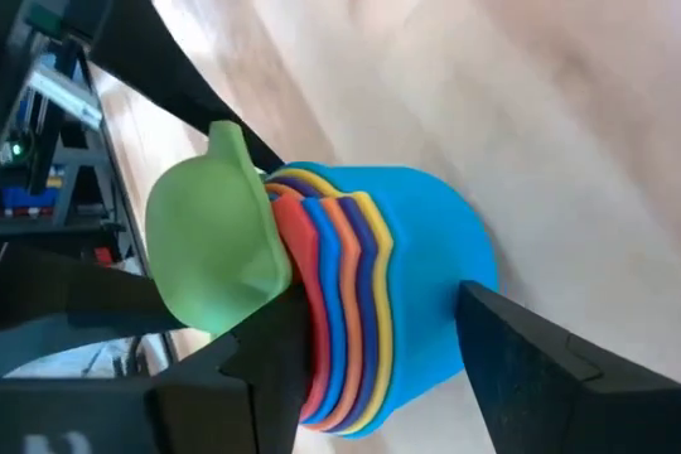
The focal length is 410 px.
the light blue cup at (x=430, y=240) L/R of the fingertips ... right
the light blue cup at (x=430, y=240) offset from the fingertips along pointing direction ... 0.7 centimeters
